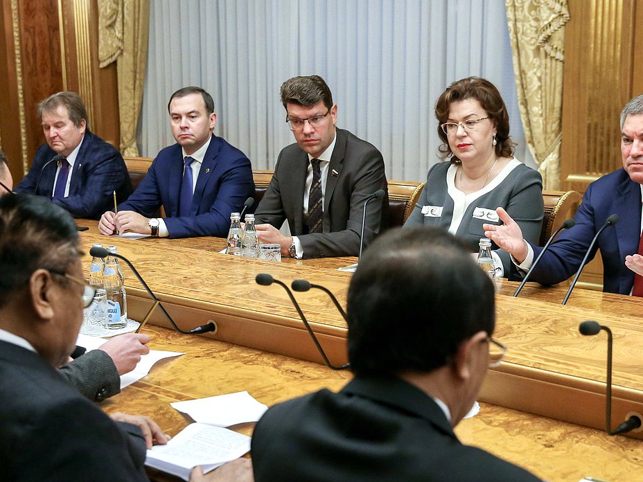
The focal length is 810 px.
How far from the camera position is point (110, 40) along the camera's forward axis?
6.66 m

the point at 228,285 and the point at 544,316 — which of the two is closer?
the point at 544,316

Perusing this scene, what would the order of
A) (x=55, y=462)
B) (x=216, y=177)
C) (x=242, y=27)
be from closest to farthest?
(x=55, y=462) < (x=216, y=177) < (x=242, y=27)

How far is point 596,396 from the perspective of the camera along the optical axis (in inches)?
61.1

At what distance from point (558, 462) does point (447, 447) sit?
0.60 meters

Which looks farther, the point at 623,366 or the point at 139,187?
the point at 139,187

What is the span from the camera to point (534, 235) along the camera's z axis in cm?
311

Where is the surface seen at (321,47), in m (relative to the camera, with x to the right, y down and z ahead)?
(0.00, -1.37, 5.72)

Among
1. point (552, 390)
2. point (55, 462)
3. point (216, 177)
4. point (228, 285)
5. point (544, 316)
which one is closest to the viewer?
point (55, 462)

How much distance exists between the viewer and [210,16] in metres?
6.27

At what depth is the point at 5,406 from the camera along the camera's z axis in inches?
43.9

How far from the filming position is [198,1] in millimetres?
6325

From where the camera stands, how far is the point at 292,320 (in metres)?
2.05

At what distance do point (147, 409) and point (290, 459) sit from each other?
85 centimetres

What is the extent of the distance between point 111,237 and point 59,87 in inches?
156

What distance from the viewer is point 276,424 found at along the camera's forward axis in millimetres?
1056

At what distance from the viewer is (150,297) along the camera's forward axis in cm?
242

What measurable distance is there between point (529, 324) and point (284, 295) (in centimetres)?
69

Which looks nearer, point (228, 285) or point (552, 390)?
point (552, 390)

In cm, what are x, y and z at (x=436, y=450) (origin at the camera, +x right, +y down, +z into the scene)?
(13, 23, 88)

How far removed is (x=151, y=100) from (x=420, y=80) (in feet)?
8.17

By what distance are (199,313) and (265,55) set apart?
13.4 ft

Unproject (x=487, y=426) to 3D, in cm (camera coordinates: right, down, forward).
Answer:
(32, 36, 158)
